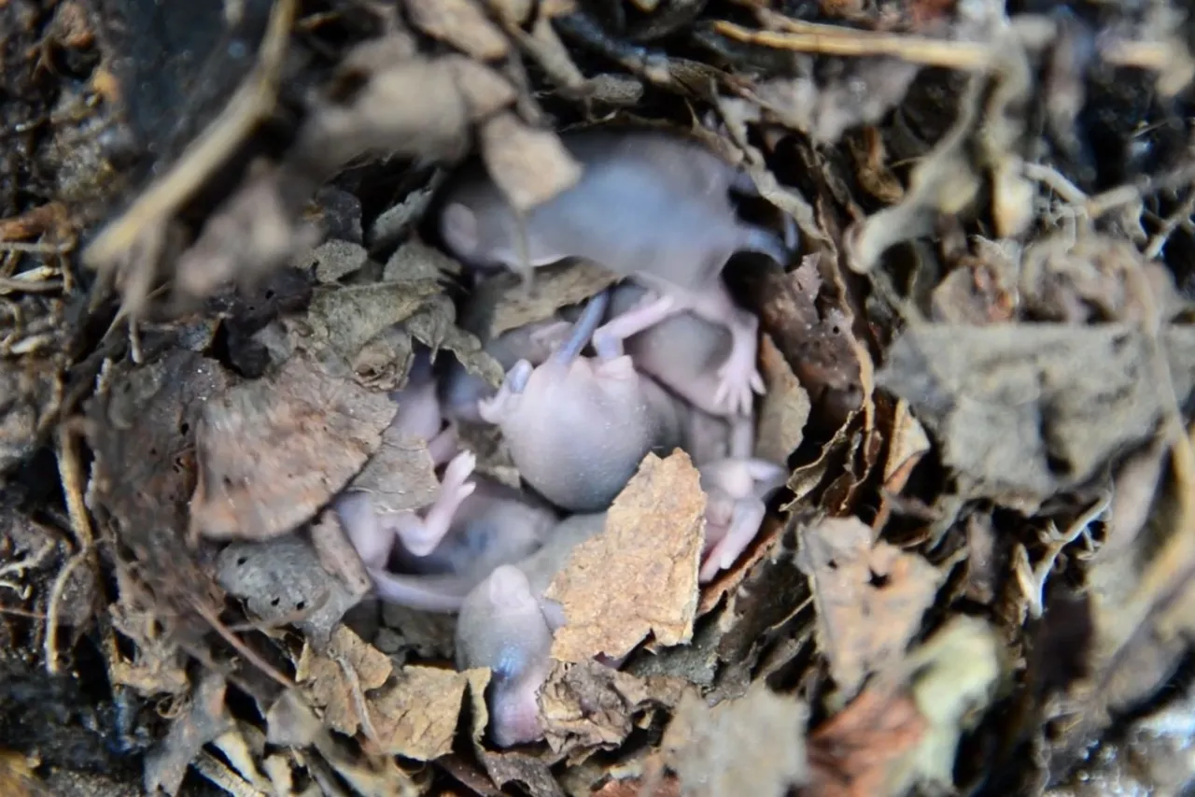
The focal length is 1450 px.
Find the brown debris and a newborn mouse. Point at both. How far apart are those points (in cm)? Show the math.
Brown debris: at (636, 566), depth ≈ 14.4 cm
Newborn mouse: at (614, 212), depth ≈ 14.8 cm
Offset across the image ≈ 3.6 cm
Depth offset = 14.8 − 14.4 = 0.4 cm
Total distance = √(offset across the image² + depth offset²) = √(3.6² + 0.4²) = 3.6 cm
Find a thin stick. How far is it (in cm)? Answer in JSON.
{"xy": [862, 45], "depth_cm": 12.2}
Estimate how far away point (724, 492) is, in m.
0.154
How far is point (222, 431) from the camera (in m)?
0.146
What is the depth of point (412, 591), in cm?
15.7
